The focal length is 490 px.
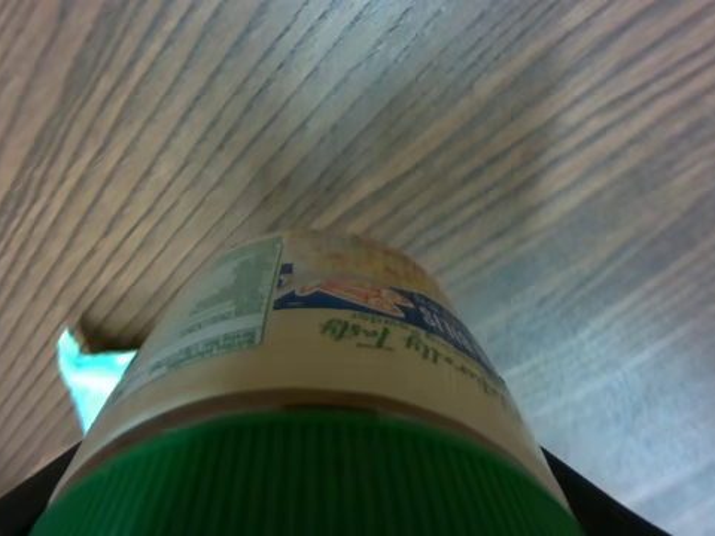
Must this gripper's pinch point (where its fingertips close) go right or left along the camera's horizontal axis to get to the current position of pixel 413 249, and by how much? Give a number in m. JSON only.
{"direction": "right", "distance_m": 0.028}

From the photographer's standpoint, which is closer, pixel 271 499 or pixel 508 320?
pixel 271 499

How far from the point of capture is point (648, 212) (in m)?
0.169

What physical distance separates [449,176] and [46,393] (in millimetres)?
205

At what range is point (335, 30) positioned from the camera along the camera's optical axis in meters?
0.157

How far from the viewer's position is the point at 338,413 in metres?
0.055

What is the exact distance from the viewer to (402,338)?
70mm

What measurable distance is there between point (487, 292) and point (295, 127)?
9.2 cm

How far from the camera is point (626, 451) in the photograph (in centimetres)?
19.9

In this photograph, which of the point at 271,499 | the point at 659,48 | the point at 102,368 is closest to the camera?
the point at 271,499

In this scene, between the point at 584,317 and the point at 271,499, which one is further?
the point at 584,317

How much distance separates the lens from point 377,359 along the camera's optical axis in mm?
64

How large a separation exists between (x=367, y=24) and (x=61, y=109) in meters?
0.117

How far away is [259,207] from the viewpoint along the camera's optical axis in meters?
0.178

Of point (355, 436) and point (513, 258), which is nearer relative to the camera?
point (355, 436)

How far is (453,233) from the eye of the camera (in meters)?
0.176

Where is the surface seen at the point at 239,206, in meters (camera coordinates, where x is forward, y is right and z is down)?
(0.179, -0.045, -0.023)

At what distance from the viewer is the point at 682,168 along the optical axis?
164 millimetres

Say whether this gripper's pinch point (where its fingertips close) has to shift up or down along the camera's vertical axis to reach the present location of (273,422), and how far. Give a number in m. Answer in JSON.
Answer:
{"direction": "up", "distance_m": 0.017}

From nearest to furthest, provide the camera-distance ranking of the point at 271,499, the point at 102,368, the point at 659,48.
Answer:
the point at 271,499 → the point at 659,48 → the point at 102,368

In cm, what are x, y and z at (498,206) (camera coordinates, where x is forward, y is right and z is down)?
(17.2, 4.8, -2.1)

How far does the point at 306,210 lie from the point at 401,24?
0.227 ft

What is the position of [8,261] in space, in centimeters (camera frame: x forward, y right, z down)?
(19.4, -15.0, -0.3)

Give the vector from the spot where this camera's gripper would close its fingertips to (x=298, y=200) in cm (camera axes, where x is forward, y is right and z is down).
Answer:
(8.2, -1.3, -5.9)

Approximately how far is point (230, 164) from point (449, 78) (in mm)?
81

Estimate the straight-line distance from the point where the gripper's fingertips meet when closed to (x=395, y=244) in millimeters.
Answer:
97

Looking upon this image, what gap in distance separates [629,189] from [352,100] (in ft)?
0.318
